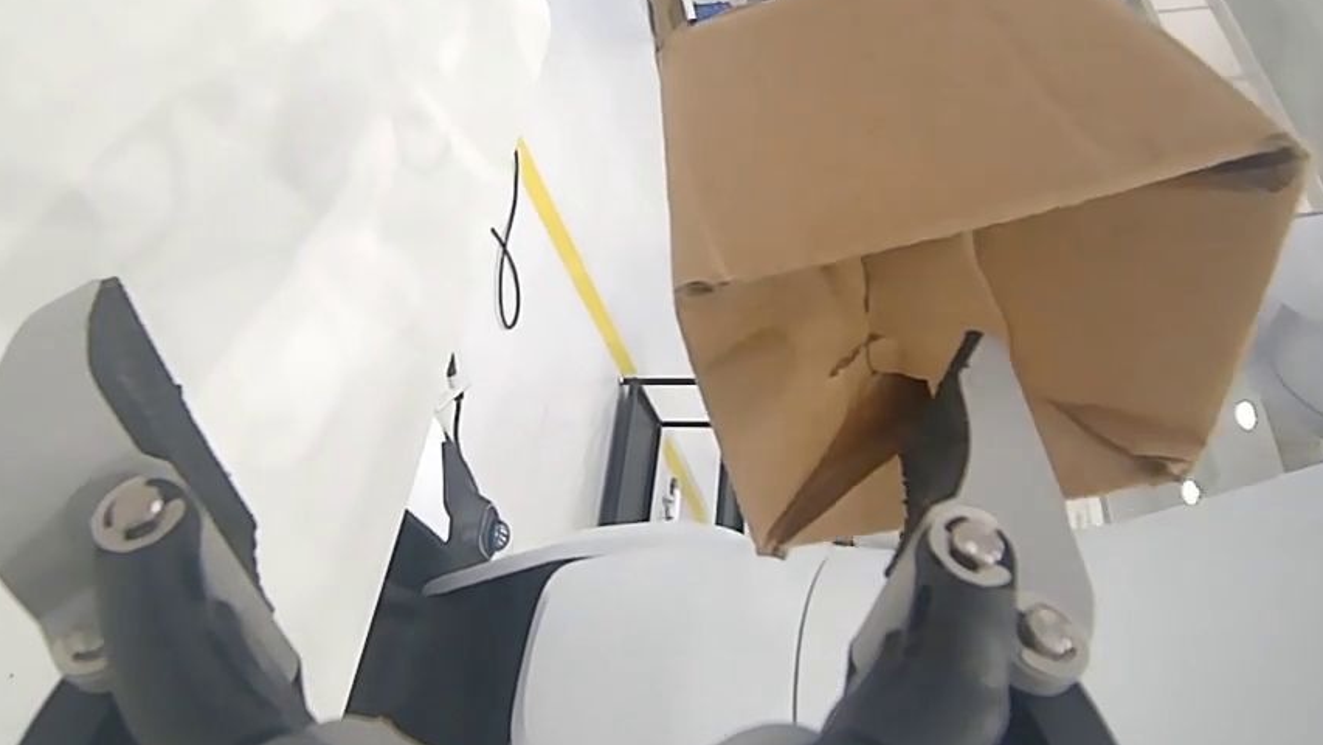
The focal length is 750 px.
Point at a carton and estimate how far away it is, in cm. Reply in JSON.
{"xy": [912, 152], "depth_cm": 10.9}
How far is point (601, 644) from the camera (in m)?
0.486
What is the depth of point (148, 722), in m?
0.060
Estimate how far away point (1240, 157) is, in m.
0.090
